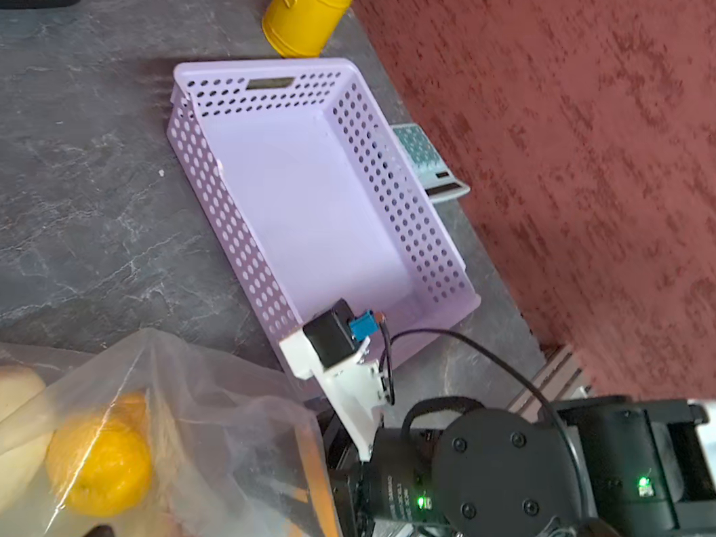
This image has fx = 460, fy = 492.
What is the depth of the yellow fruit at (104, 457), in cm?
31.4
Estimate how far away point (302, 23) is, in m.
0.604
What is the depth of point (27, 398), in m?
0.303
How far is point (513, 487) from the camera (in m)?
0.219
